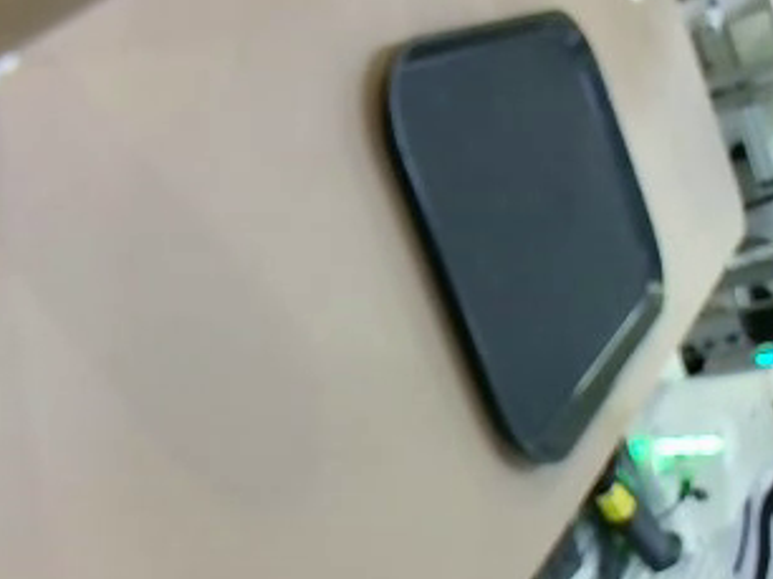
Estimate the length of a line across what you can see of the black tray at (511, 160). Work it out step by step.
Actual size ≈ 26.3 cm
Edges: (467, 31), (597, 409)
Apparent size = √((597 - 467)² + (409 - 31)²) = 400 px
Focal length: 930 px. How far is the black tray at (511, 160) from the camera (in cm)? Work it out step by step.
Depth = focal length × actual size / apparent size = 930 × 26.3 / 400 = 61.1 cm
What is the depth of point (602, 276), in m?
0.69
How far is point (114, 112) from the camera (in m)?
0.33
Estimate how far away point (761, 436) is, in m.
1.03
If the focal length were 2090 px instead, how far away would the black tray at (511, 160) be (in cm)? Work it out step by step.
Depth = focal length × actual size / apparent size = 2090 × 26.3 / 400 = 137.4 cm
